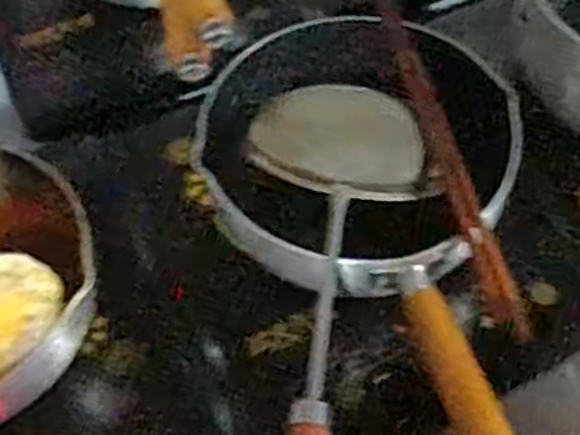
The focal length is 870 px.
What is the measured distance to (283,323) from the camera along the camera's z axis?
61.2 cm

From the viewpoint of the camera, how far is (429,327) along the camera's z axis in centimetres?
50.3

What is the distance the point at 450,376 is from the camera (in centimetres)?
47.7

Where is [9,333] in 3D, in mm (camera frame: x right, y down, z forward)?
(-167, 69, 538)

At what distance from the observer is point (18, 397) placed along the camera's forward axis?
54.4cm

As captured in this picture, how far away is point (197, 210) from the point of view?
25.88 inches

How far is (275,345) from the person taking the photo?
0.610 m

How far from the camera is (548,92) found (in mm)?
686

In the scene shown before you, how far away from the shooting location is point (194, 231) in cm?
65.4

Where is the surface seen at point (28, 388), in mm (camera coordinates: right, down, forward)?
(-158, 103, 546)

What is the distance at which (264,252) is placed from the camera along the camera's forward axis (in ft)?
1.929
